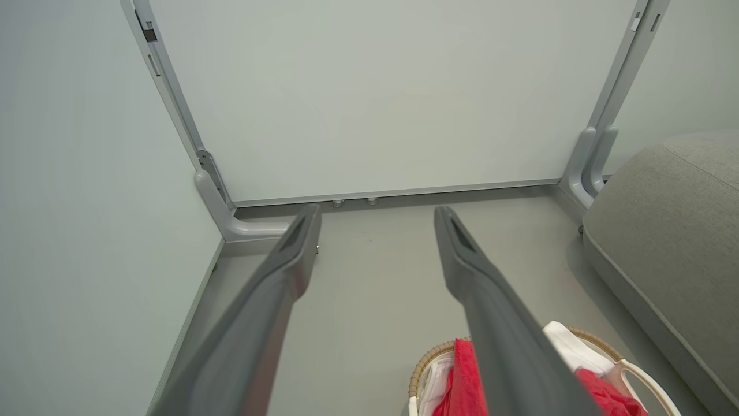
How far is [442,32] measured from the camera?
1.844 ft

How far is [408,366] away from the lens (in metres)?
0.47

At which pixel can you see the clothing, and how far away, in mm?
[462,375], 326 mm

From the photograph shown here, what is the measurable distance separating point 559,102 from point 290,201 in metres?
0.72

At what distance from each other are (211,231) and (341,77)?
433 millimetres

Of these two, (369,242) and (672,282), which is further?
(369,242)

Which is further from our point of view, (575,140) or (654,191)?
(575,140)

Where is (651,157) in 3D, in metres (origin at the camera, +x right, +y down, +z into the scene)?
(0.490, -0.075, 0.476)

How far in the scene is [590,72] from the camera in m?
0.65

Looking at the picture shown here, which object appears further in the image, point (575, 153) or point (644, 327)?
point (575, 153)

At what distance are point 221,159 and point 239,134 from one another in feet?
0.28

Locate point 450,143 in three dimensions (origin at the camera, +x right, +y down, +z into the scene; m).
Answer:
(0.203, -0.143, 0.719)

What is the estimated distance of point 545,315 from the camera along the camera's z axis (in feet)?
1.85

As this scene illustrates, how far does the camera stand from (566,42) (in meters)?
0.60

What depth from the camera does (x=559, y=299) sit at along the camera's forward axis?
594 mm

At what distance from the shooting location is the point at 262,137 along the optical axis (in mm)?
653

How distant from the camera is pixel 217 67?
55.7 centimetres

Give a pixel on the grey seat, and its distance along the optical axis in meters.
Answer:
[675,231], 0.421 meters

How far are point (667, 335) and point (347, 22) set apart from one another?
78.5 centimetres
